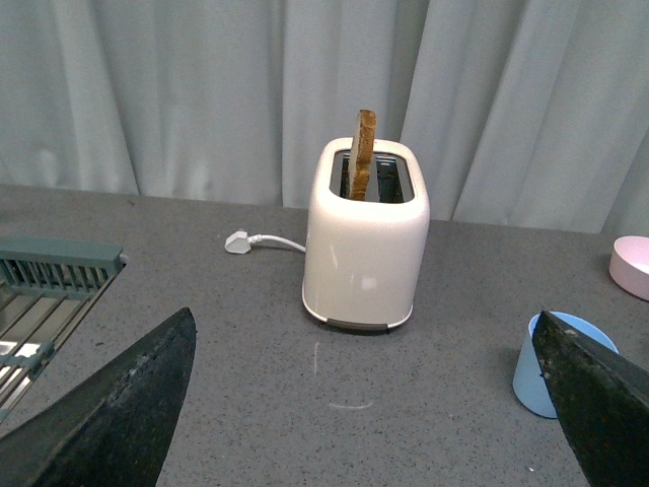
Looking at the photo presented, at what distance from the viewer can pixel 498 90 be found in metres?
0.57

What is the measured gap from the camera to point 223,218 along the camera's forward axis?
2.255ft

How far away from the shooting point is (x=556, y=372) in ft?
0.29

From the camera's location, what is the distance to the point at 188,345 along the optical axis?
94 millimetres

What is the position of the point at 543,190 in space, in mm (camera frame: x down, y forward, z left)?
(-100, 677, -369)

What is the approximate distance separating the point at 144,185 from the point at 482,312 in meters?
0.61

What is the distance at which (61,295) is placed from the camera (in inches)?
23.07

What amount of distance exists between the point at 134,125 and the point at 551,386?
2.425 feet

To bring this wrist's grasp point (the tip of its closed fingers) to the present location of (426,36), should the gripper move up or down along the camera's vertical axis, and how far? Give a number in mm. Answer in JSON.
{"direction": "up", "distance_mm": 306}

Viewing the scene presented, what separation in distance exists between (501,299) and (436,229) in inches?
7.38

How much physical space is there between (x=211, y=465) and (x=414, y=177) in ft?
1.15

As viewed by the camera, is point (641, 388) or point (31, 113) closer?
point (641, 388)

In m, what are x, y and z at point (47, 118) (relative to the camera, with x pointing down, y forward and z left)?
(-0.223, 0.681, 0.471)

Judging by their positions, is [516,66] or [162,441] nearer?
[162,441]

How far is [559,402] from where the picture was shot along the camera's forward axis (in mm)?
88

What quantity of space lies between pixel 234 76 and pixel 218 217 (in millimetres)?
227

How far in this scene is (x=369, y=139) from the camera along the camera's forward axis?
1.254 feet

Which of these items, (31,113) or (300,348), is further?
(31,113)

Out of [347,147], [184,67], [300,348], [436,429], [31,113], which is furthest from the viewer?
[31,113]

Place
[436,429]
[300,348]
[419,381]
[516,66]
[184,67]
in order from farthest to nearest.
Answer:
[184,67] > [516,66] > [300,348] > [419,381] > [436,429]

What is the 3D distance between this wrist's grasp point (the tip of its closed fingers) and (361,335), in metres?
0.39

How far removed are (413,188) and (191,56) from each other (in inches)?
16.22

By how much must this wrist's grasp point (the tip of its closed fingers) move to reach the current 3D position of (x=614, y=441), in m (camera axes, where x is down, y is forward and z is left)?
(0.017, -0.027, -0.044)

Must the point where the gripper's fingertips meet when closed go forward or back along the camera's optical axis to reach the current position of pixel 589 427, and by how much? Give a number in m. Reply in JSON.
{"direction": "back", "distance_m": 0.022}

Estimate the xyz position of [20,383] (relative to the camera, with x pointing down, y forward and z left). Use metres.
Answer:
(0.144, 0.432, 0.327)

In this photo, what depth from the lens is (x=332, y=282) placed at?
43.7cm

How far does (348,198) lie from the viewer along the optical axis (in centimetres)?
42.8
